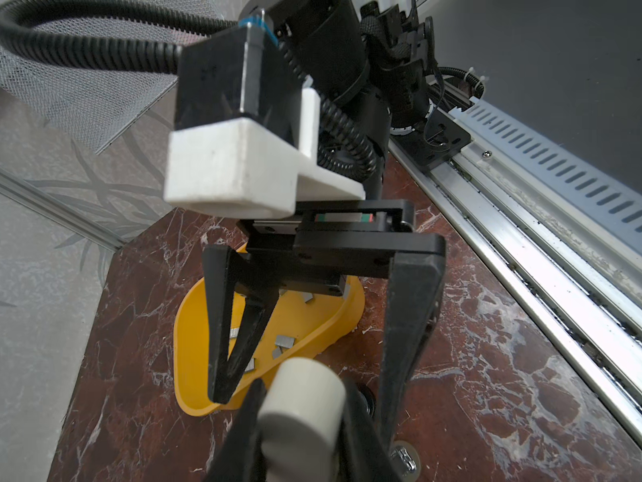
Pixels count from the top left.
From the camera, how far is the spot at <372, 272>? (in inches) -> From the viewpoint of this photo, the spot at <372, 272> is 5.7 inches away.
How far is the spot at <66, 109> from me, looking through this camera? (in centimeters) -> The spot at <66, 109> appears at a camera distance of 47.1 centimeters.
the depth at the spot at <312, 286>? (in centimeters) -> From where the picture was taken, the spot at <312, 286> is about 18.2 centimeters away.
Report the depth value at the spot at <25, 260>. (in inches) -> Along the camera's viewing axis, the spot at <25, 260> is 21.9 inches out.
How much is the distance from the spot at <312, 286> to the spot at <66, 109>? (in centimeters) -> Going straight from the spot at <312, 286> to the spot at <66, 109> covers 60.6 centimeters.
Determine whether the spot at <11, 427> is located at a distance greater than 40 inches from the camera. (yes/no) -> no
